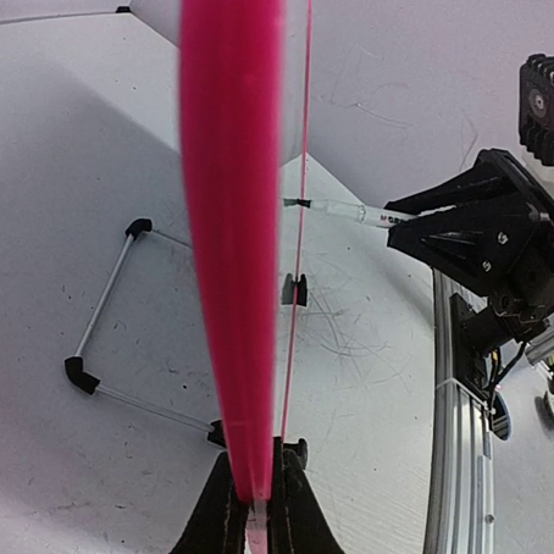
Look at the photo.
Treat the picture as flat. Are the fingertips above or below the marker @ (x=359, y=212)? In the picture, the fingertips are below the marker @ (x=359, y=212).
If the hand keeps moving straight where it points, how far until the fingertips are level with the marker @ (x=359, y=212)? Around 13.3 cm to go.
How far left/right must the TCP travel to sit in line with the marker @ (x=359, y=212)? Maybe 4.9 cm to the right.
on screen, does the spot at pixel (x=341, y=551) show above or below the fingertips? In the photo, the spot at pixel (x=341, y=551) is below the fingertips.
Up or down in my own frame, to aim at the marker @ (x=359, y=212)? Direction: up.
